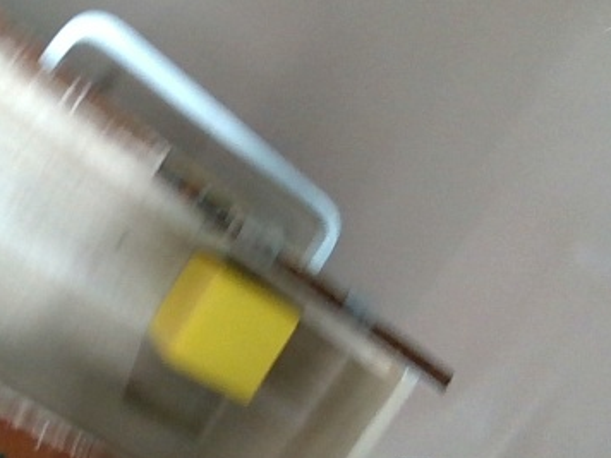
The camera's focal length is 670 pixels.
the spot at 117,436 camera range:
32.6cm
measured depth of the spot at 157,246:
32.3cm
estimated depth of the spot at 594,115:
58.5cm
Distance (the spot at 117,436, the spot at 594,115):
46.5cm
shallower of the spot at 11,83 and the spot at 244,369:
The spot at 11,83
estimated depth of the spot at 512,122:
55.4cm
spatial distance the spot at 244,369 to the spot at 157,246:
7.4cm
